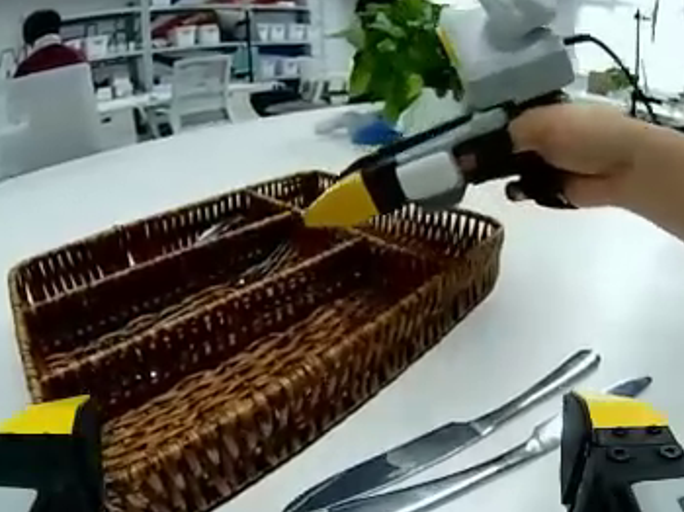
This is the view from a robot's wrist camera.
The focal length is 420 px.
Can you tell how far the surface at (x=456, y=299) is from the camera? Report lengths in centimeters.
28.3 centimeters

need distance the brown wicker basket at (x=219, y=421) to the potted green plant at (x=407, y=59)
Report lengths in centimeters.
67.0 centimeters

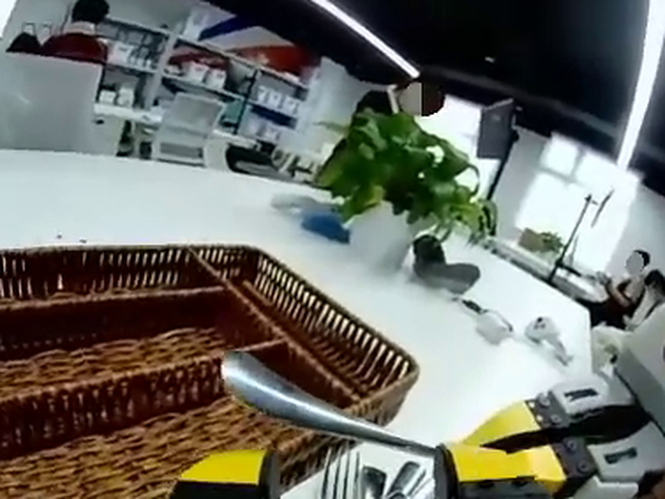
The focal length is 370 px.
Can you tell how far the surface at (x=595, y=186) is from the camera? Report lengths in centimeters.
400.3 centimeters

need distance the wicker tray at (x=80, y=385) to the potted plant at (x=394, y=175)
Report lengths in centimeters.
61.8 centimeters

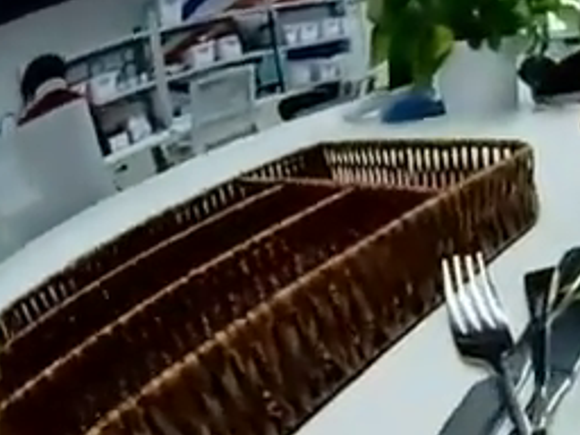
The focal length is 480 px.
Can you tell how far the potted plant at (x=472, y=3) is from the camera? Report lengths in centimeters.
62.0 centimeters

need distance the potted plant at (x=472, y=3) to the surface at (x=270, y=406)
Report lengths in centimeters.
64.2 centimeters

